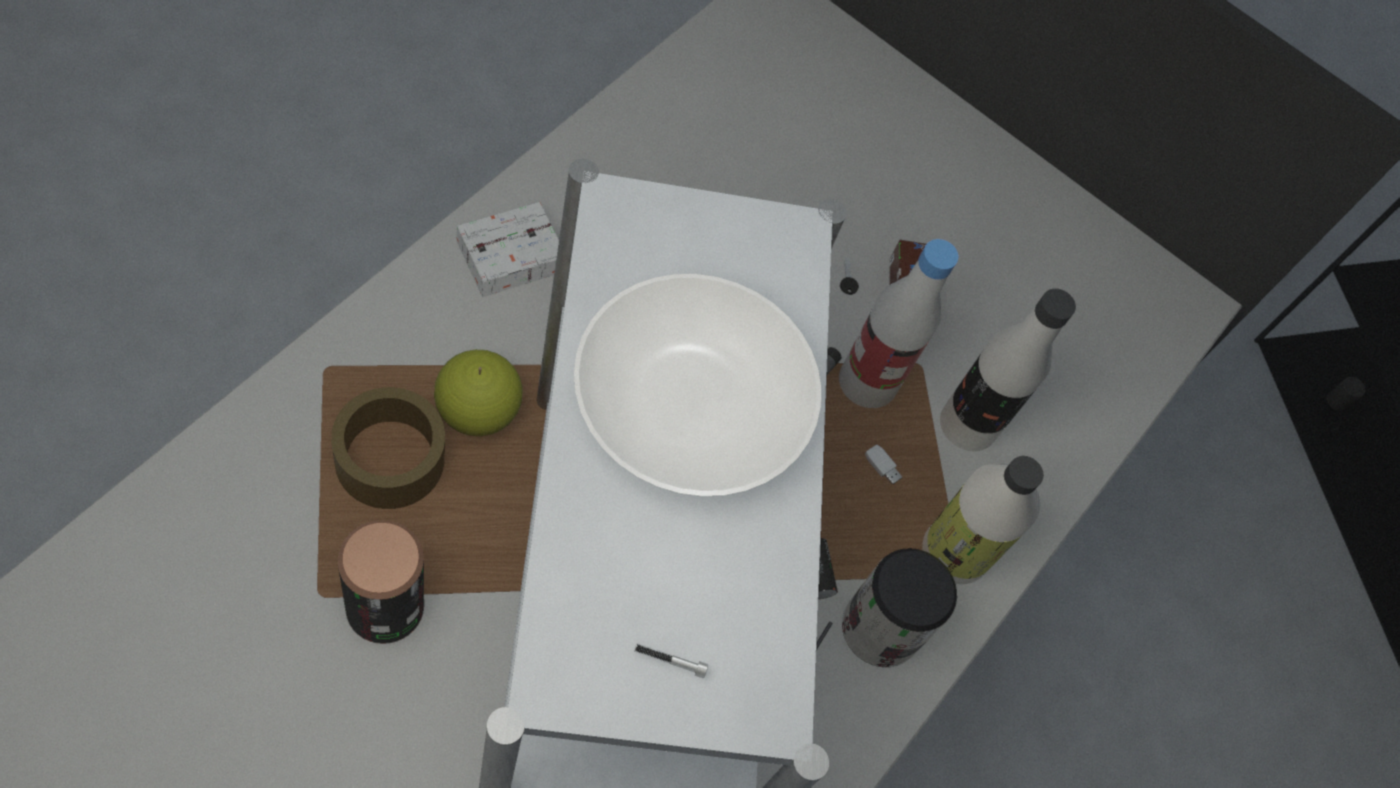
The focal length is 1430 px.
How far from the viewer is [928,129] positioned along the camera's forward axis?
5.169 feet

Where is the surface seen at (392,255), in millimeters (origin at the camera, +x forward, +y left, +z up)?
(2165, 466, 210)

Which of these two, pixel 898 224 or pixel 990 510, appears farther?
pixel 898 224

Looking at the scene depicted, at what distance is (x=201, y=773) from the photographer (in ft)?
3.743

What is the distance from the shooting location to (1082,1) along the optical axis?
1410 mm

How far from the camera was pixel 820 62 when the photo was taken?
5.231 feet

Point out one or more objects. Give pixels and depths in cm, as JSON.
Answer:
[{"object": "plug", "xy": [883, 464], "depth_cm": 136.3}]

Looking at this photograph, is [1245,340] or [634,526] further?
[1245,340]

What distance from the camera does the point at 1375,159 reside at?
1.312 m

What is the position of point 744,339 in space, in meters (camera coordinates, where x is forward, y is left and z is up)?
(0.970, -0.030, 0.037)

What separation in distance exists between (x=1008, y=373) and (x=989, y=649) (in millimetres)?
861

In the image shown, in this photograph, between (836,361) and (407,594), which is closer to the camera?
(407,594)

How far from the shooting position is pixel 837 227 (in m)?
1.050

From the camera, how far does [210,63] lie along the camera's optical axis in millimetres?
2272

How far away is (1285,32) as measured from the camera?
2.712m

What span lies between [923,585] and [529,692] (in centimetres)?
45.6

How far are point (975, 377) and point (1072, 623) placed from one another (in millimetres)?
880

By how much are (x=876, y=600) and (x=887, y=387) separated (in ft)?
0.817
